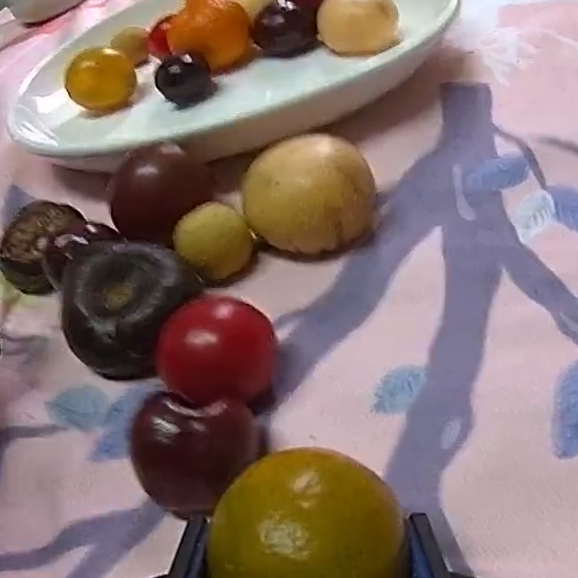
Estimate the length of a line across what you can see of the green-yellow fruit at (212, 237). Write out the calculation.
Physical size ≈ 2.7 cm
Edge pixels: (188, 213), (243, 268)
Size in the image = √((243 − 188)² + (268 − 213)²) = 78 px
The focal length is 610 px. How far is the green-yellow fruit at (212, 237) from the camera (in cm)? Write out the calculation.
Depth = focal length × physical size / size in the image = 610 × 2.7 / 78 = 21.1 cm
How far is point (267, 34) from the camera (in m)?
0.29
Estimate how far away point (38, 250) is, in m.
0.21
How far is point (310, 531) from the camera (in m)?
0.10
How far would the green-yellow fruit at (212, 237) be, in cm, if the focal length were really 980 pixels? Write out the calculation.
Depth = focal length × physical size / size in the image = 980 × 2.7 / 78 = 33.9 cm
